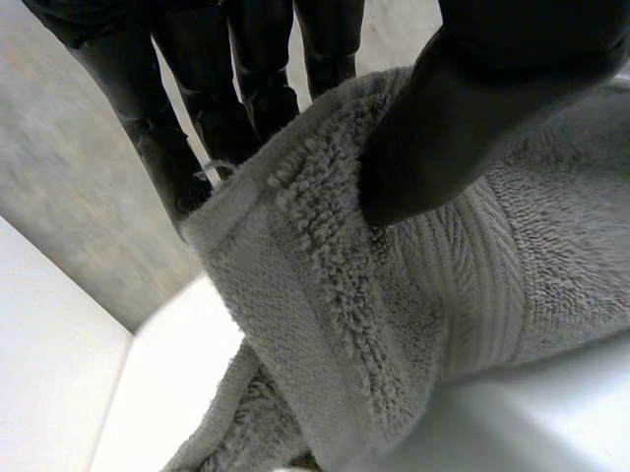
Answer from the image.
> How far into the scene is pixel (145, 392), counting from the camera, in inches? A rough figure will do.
~19 in
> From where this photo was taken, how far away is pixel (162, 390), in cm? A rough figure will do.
~47 cm
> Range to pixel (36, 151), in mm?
~572 mm
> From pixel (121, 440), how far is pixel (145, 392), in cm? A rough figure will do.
~6 cm
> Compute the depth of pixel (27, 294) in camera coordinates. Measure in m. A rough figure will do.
~0.50 m
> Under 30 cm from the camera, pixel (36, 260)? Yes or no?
no
